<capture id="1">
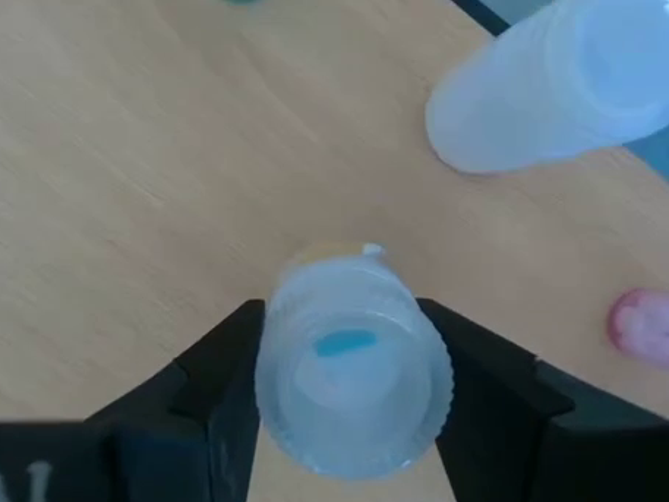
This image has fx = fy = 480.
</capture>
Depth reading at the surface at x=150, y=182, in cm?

13.4

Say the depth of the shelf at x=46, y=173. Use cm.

12.8

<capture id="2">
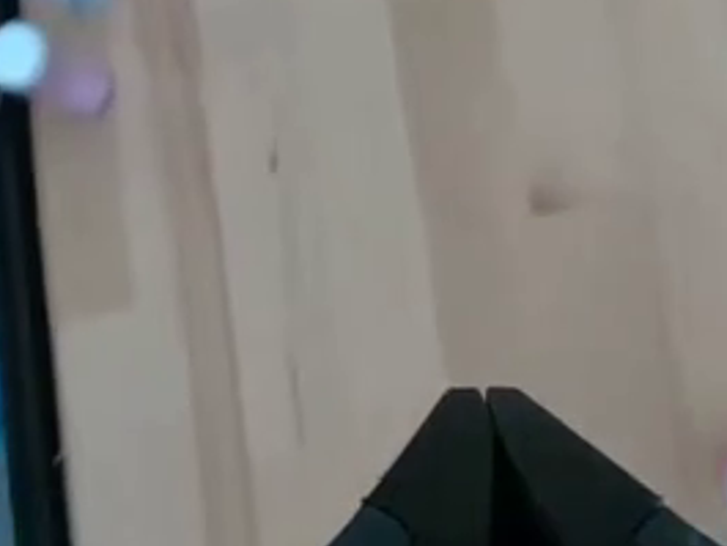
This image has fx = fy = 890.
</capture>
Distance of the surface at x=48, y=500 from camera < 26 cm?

no

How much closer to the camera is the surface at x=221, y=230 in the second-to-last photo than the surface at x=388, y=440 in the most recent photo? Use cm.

24.8

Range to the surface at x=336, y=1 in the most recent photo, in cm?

40.8

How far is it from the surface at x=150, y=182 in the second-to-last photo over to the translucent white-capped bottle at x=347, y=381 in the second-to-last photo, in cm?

8.8

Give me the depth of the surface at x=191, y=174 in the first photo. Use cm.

13.6

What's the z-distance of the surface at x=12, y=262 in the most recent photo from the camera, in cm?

44.4

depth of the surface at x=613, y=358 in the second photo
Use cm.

36.2

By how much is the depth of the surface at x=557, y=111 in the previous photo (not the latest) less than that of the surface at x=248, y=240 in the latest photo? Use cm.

31.6

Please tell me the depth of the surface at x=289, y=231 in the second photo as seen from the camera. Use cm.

40.6

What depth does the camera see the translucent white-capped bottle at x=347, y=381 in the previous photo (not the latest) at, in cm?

8.0

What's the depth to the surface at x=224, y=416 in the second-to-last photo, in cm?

6.8

